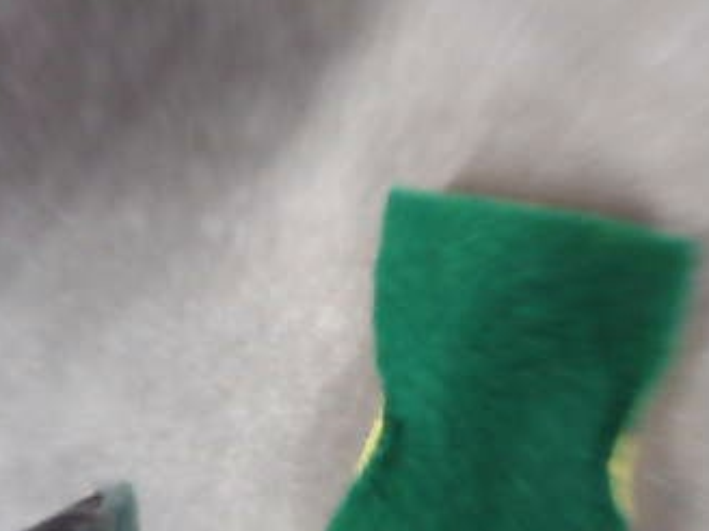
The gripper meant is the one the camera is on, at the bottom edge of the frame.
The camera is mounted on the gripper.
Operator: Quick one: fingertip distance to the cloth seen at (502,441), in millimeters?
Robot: 73 millimeters
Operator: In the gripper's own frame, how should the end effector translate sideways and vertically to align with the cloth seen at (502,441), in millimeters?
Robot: right by 13 millimeters and down by 26 millimeters
